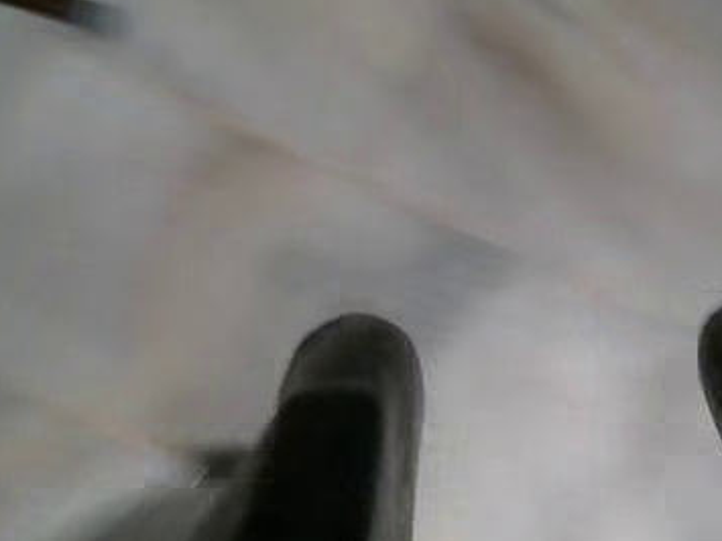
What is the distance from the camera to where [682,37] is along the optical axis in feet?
2.316

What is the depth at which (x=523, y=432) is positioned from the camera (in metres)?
0.613

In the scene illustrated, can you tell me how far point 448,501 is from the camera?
0.604 metres

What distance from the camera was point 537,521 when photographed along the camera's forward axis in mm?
603

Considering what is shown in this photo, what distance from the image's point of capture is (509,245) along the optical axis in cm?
64.5

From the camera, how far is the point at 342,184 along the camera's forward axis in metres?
0.660

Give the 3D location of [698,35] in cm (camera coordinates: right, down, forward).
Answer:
(29.9, -20.9, 70.6)

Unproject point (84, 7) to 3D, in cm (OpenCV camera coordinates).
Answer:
(-21.4, -20.6, 69.1)

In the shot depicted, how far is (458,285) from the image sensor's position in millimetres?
634

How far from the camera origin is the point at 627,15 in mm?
713

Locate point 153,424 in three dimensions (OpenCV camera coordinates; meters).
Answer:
(-0.149, 0.113, 0.618)

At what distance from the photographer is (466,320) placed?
0.628m
